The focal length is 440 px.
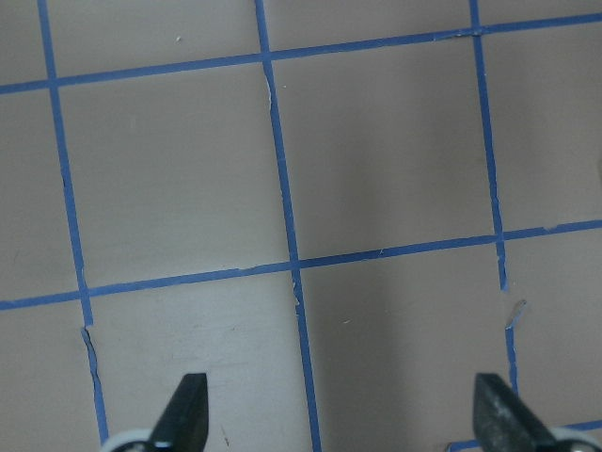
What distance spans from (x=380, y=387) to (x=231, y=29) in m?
0.45

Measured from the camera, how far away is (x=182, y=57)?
491 millimetres

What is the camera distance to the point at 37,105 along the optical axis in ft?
1.59

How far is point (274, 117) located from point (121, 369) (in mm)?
338

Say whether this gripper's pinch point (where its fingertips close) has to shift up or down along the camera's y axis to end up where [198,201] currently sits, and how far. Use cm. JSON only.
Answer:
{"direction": "up", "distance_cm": 8.6}

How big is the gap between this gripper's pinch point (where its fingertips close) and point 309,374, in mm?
366

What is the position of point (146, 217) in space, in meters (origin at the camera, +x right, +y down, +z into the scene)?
(-0.181, -0.008, 0.495)

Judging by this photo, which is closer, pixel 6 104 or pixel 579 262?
pixel 6 104

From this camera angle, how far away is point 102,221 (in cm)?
49.3

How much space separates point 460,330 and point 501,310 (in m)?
0.06

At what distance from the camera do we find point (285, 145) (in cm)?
49.8

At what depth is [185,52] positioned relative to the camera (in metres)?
0.49

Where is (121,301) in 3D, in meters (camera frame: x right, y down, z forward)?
(-0.209, 0.087, 0.497)

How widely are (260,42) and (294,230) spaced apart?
216mm

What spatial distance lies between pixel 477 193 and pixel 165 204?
14.21 inches

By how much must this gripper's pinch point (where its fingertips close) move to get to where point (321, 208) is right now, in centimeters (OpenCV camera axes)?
(0.7, -7.8, 34.2)

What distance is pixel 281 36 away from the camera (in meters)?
0.49

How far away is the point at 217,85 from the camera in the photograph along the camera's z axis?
1.617 ft

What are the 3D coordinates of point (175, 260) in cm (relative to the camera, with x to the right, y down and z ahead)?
(-14.8, 4.0, 49.8)

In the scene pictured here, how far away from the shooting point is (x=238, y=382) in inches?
19.88

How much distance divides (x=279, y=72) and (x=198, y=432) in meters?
0.43

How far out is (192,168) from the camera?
1.624ft

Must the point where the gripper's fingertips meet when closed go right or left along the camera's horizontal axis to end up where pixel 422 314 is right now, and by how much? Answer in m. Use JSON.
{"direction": "right", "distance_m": 0.126}
